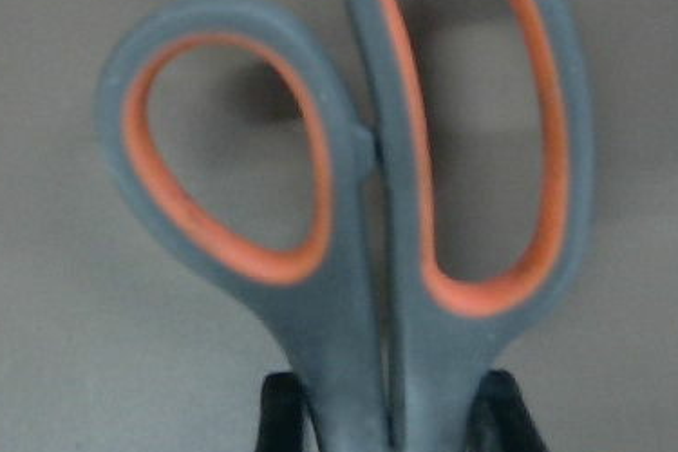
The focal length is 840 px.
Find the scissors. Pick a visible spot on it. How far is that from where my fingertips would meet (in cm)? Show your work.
Where the fingertips would meet: pixel (387, 423), depth: about 16.0 cm
Scissors: pixel (391, 447), depth: about 14.2 cm
Forward = object depth - fingertip depth = 14.2 - 16.0 = -1.8 cm
Right of the fingertips: about -0.1 cm
Down from the fingertips: about -0.3 cm
Straight-line distance = sqrt(forward^2 + right^2 + down^2) = sqrt((-1.8)^2 + (-0.1)^2 + (-0.3)^2) = 1.8 cm
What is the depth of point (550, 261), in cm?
14.4
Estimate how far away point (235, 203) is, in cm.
16.6
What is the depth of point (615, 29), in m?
0.157
